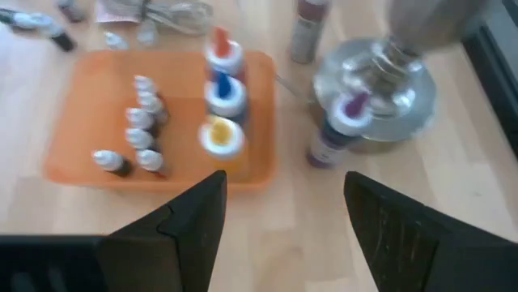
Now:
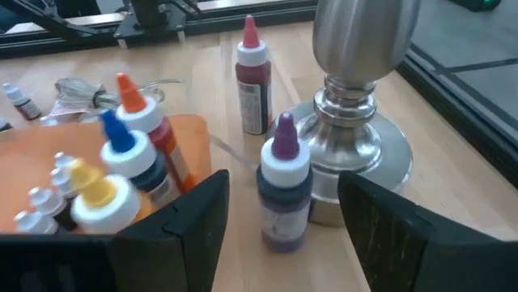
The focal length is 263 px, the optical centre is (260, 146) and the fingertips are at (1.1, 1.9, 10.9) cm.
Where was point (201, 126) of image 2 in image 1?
[268, 64]
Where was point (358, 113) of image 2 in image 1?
[405, 75]
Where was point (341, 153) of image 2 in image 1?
[379, 100]
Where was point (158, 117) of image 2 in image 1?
[241, 61]
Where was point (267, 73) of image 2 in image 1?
[326, 11]
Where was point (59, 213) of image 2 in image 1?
[150, 127]
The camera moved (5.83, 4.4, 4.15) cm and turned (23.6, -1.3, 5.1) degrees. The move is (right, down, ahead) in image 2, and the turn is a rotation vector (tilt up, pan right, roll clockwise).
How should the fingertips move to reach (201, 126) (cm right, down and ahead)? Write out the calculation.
Same point in image 1: (268, 64)
Lens distortion: small
Without the rotation = (268, 64) rotated by (-23.6, 1.3, -5.1) degrees = (271, 174)
Parallax in x = 271 - 201 = 70 px
Pixels from centre = 271 - 260 = 11 px
Depth = (focal length · move right - pixels from centre · move ahead) / parallax = (263 · 5.83 - 11 · 4.15) / 70 = (1533.29 - 45.65) / 70 = 1487.64 / 70 = 21.3 cm
Right of the camera = (x - centre x) · depth / focal length = (201 - 260) · 21.3 / 263 = -4.8 cm
Down from the camera = (y - centre y) · depth / focal length = (126 - 146) · 21.3 / 263 = -1.6 cm
Offset = (right, down, depth) - fingertips = (-4.8, -1.6, 21.3) - (1.1, 1.9, 10.9) = (-5.9, -3.5, 10.4) cm
Would closing now pinch that exact spot? no
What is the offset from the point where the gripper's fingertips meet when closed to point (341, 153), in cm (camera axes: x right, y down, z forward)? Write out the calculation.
Same point in image 1: (379, 100)
Lens distortion: small
Without the rotation = (379, 100) rotated by (-23.6, 1.3, -5.1) degrees = (387, 199)
Parallax in x = 387 - 341 = 46 px
Pixels from centre = 387 - 260 = 127 px
Depth = (focal length · move right - pixels from centre · move ahead) / parallax = (263 · 5.83 - 127 · 4.15) / 46 = (1533.29 - 527.05) / 46 = 1006.24 / 46 = 21.9 cm
Right of the camera = (x - centre x) · depth / focal length = (341 - 260) · 21.9 / 263 = 6.7 cm
Down from the camera = (y - centre y) · depth / focal length = (153 - 146) · 21.9 / 263 = 0.6 cm
Offset = (right, down, depth) - fingertips = (6.7, 0.6, 21.9) - (1.1, 1.9, 10.9) = (5.6, -1.3, 11.0) cm
Would closing now pinch that exact spot? no
